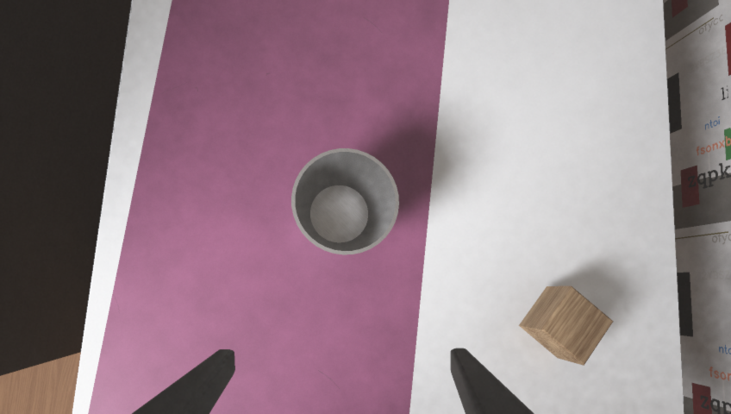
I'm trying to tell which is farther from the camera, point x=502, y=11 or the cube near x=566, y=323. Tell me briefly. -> It's point x=502, y=11.
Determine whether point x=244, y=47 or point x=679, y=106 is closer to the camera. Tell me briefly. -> It's point x=244, y=47.
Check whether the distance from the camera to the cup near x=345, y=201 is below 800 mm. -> Yes.
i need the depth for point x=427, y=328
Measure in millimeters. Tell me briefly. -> It's about 485 mm away.
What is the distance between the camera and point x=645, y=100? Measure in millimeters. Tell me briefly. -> I'd estimate 555 mm.
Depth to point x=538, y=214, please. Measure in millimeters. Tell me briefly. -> Around 518 mm.
